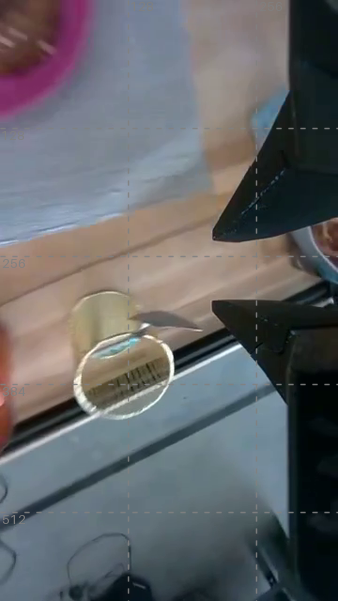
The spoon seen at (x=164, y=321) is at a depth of 36.0 cm.
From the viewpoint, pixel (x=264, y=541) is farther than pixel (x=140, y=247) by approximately 198.6 cm.
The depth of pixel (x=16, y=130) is 24.7 cm.
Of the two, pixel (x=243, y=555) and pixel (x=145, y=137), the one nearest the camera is pixel (x=145, y=137).
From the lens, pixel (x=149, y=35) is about 25.9 cm away.
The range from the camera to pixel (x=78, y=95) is 25.4 cm.
